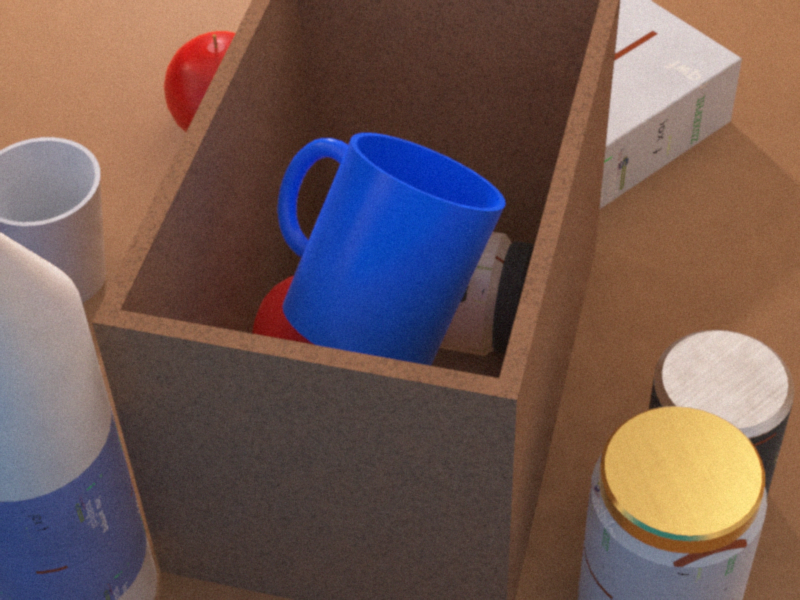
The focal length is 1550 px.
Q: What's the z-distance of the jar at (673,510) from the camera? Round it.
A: The camera is 29 inches from the jar at (673,510).
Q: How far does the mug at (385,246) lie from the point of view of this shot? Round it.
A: About 30 inches.
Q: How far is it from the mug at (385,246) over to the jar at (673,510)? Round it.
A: Best guess: 7 inches.
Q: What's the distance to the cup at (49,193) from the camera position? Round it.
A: About 40 inches.
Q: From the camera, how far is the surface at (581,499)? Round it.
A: The surface at (581,499) sits about 36 inches away.
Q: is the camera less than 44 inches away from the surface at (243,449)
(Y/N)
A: Y.
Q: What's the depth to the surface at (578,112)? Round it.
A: That's 32 inches.
